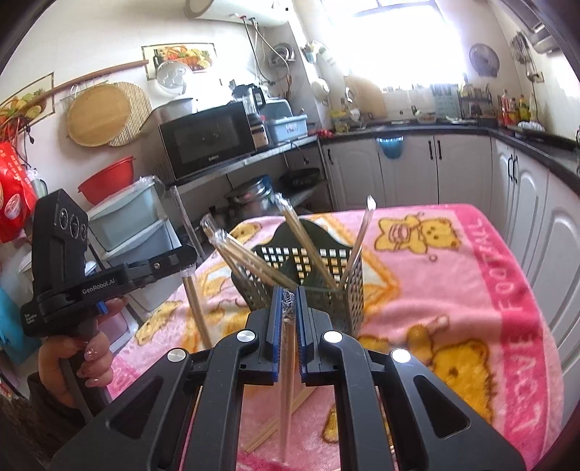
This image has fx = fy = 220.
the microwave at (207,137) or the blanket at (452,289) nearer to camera The blanket
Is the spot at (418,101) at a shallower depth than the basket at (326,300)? No
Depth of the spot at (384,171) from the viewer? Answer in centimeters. Approx. 139.8 centimeters
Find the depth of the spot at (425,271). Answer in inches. Approx. 13.8 inches
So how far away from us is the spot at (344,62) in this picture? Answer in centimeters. Approx. 156.8 centimeters
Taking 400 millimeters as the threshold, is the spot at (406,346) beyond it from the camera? No
